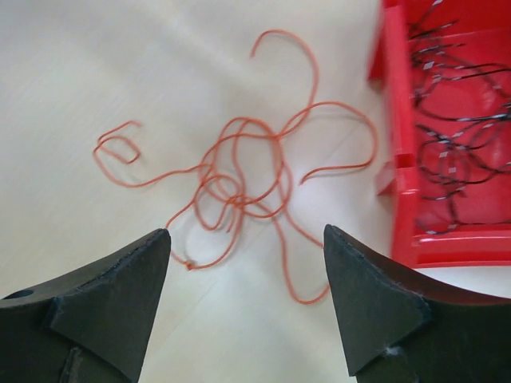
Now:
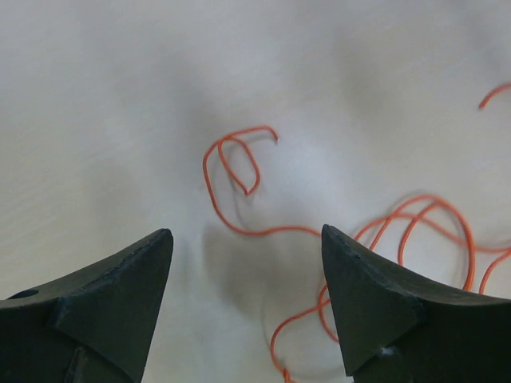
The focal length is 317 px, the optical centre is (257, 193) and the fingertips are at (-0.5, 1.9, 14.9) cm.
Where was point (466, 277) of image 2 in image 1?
[279, 158]
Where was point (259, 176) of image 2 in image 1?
[138, 149]
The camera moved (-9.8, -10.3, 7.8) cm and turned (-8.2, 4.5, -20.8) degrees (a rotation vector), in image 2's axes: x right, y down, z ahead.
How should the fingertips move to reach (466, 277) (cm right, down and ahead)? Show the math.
Match in image 1: (279, 158)
Lens distortion: small
Corrected for the turn = (279, 158) rotated by (8.2, -4.5, 20.8) degrees = (274, 118)
Disparity in x = 274 - 466 = -192 px
Pixels from centre = 274 - 257 = 17 px
Depth = (focal length × move right - pixels from centre × move ahead) / disparity = (317 × (-9.8) - 17 × 7.8) / (-192) = (-3106.6 - 132.6) / (-192) = -3239.2 / (-192) = 16.9 cm
Right of the camera ≈ 11.3 cm
Down from the camera ≈ 4.5 cm
Offset = (right, down, depth) - fingertips = (11.3, 4.5, 16.9) - (-0.5, 1.9, 14.9) = (11.8, 2.6, 2.0) cm
Would closing now pinch that exact spot? no
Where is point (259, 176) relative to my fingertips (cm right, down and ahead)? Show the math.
Match in image 1: (138, 149)
Lens distortion: small
Corrected for the turn = (138, 149) rotated by (8.2, -4.5, 20.8) degrees = (138, 53)
Disparity in y = 53 - 176 = -123 px
Pixels from centre = 53 - 193 = -140 px
Depth = (focal length × move down - pixels from centre × move ahead) / disparity = (317 × (-10.3) - (-140) × 7.8) / (-123) = (-3265.1 - (-1092)) / (-123) = -2173.1 / (-123) = 17.7 cm
Right of the camera = (x - centre x) × depth / focal length = (259 - 257) × 17.7 / 317 = 0.1 cm
Down from the camera = (y - centre y) × depth / focal length = (176 - 193) × 17.7 / 317 = -0.9 cm
Offset = (right, down, depth) - fingertips = (0.1, -0.9, 17.7) - (-0.5, 1.9, 14.9) = (0.6, -2.8, 2.8) cm
Would closing now pinch that exact spot? no
